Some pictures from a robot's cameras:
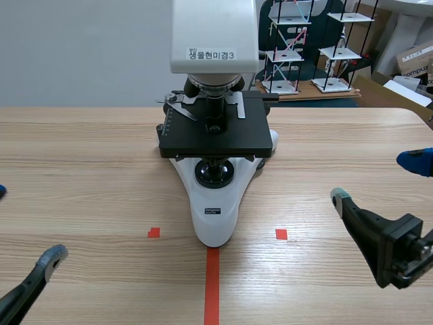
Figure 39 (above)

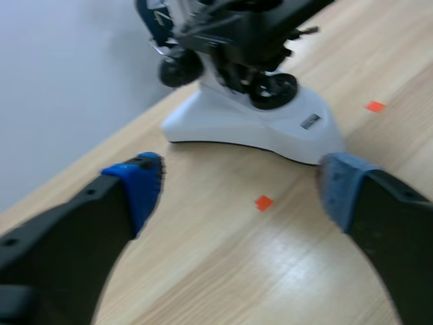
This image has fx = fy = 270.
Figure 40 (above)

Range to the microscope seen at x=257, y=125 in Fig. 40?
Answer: It's about 0.349 m away.
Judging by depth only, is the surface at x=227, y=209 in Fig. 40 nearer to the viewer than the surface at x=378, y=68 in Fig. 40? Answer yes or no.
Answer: yes
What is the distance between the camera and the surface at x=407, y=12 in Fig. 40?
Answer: 0.503 m, roughly.
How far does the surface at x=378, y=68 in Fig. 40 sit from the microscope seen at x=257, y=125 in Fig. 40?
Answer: They're about 0.246 m apart.
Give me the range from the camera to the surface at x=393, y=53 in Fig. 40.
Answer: Around 0.437 m.
